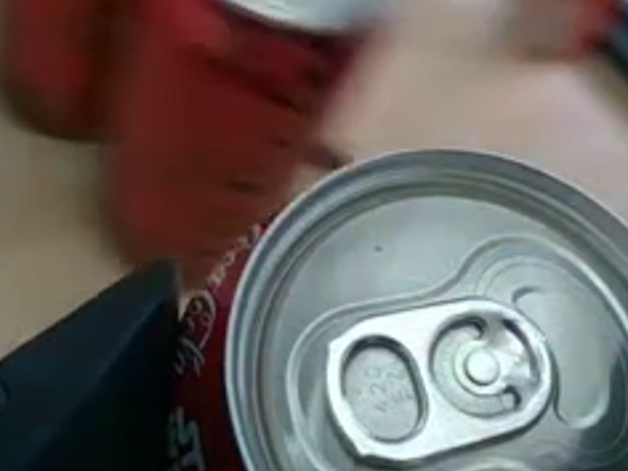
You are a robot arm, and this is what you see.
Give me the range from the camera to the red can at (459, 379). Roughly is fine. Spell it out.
four inches
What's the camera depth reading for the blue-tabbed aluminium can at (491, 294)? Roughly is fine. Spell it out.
not in view
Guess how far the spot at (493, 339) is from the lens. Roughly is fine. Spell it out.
four inches
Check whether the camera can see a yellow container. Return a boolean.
false
